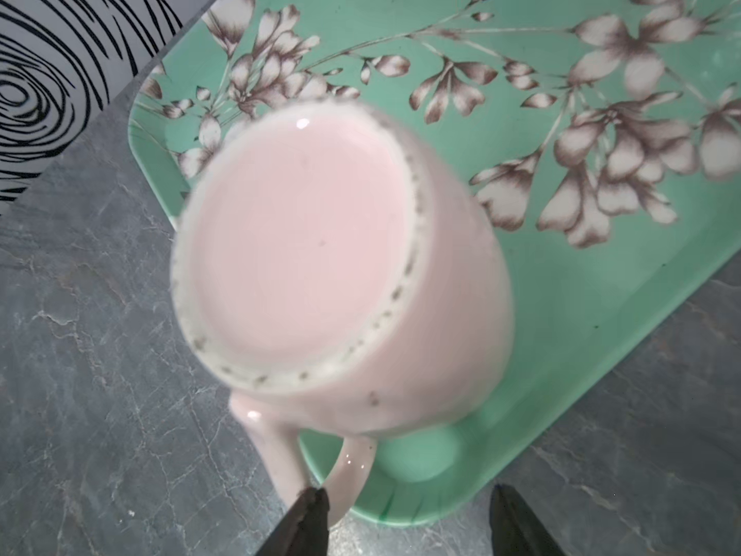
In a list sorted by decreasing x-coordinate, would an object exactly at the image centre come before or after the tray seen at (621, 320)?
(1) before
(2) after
(2)
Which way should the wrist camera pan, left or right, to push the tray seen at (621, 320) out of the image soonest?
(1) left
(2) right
(1)
